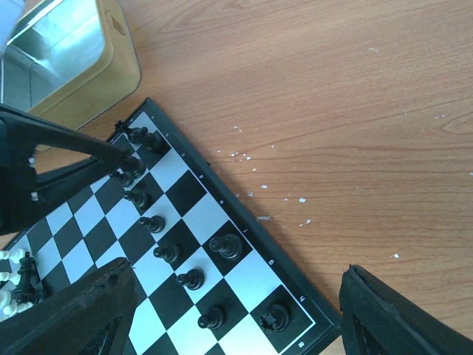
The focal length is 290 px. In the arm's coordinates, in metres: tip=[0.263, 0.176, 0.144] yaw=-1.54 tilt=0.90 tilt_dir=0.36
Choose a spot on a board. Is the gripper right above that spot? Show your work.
Board: at (94, 229)
Going straight down, the gripper lands at: (306, 278)
Offset right in the image ≈ -0.203 m
Offset up in the image ≈ 0.045 m
Image right, in the arm's axes = (cos(yaw), sin(yaw)) = (cos(-1.54), sin(-1.54)) = (0.031, -1.000)
Image up, in the arm's axes = (-sin(yaw), cos(yaw)) = (1.000, 0.031)
Move = offset right × image right + offset up × image up = -0.203 × (0.031, -1.000) + 0.045 × (1.000, 0.031) = (0.039, 0.204) m
Target = tip + move = (0.263, 0.176) + (0.039, 0.204) = (0.302, 0.380) m
Length of the move = √(0.039² + 0.204²) = 0.208 m
Lined up (within 0.02 m)? 0.208 ≥ 0.02, so no
